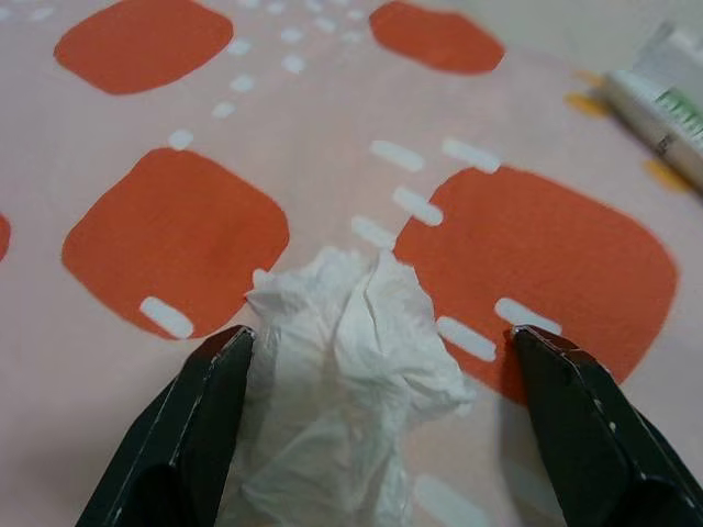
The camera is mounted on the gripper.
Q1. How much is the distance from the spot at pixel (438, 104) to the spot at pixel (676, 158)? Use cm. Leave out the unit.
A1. 7.3

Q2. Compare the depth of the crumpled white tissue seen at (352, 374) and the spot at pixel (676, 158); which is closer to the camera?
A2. crumpled white tissue seen at (352, 374)

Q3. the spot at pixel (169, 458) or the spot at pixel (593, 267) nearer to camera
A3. spot at pixel (169, 458)

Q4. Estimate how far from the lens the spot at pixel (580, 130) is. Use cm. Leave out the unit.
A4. 14.2

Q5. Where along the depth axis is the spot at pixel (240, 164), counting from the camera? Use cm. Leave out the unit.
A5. 13.5

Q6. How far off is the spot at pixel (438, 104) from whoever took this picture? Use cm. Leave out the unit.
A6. 14.8

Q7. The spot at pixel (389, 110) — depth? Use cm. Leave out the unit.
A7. 14.7

